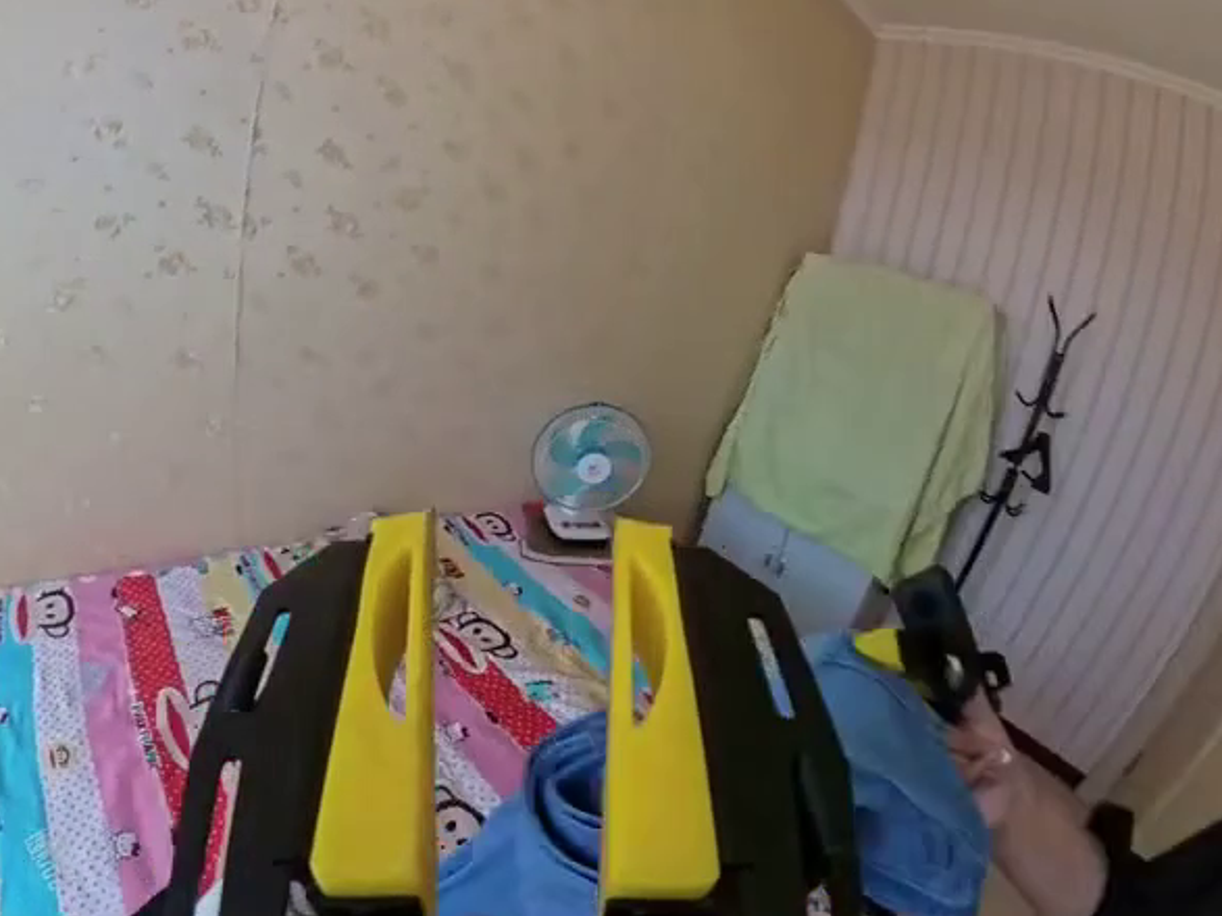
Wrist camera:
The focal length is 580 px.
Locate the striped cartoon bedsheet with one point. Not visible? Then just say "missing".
<44, 781>
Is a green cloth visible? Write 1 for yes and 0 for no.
1
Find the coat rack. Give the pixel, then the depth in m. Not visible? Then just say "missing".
<1027, 450>, 1.85 m
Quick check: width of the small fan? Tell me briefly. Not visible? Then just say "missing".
Best guess: 0.33 m.
